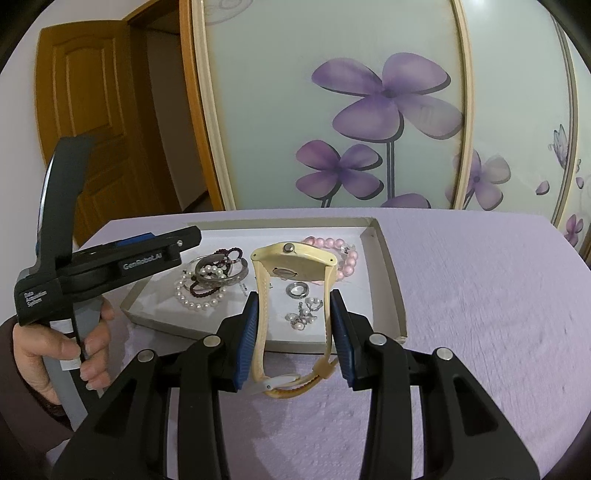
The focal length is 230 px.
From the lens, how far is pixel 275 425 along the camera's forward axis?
126 millimetres

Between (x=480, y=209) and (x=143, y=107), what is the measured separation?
2163 mm

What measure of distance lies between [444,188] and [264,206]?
63.5cm

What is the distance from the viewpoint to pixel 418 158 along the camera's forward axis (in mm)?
605

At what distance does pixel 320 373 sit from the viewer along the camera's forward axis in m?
0.10

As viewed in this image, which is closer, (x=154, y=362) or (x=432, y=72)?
(x=154, y=362)

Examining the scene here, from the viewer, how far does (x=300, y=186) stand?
72.7 centimetres

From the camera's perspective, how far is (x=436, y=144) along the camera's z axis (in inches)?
22.34

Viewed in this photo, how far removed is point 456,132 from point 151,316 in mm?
859

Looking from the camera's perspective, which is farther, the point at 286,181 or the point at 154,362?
the point at 286,181

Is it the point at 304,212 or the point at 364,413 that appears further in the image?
the point at 304,212

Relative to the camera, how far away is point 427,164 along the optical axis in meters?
0.61

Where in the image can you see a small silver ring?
[297,290]

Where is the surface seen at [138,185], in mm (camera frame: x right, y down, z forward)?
(-1122, -389, 1318)

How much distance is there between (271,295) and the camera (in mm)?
239

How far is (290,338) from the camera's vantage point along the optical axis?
193mm

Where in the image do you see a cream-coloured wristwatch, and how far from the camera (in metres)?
(291,263), 0.116 metres

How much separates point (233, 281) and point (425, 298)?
216 millimetres

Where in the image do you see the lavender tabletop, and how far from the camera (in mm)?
[480,295], 191 mm

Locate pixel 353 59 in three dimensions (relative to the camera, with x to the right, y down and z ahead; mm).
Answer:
(162, -501, 471)
